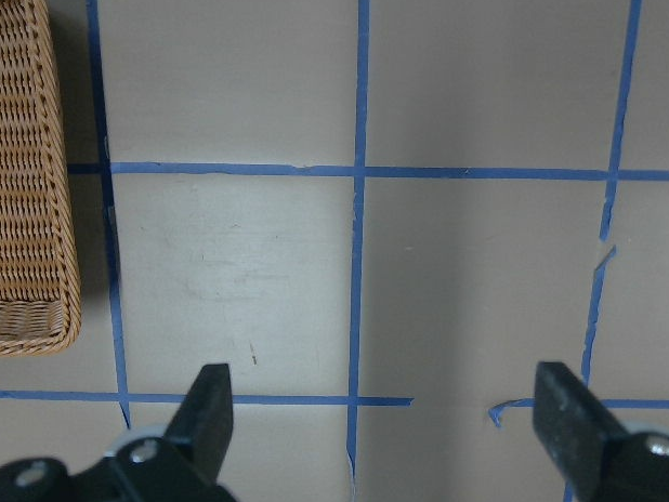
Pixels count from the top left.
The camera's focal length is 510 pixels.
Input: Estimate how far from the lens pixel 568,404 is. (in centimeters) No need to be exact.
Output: roughly 12 centimeters
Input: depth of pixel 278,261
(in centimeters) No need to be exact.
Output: roughly 49 centimeters
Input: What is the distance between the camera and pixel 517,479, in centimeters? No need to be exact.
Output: roughly 55 centimeters
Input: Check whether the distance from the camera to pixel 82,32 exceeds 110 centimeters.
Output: no
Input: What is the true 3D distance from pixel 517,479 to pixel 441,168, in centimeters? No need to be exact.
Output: roughly 35 centimeters
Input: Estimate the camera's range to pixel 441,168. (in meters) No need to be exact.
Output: roughly 0.47 meters
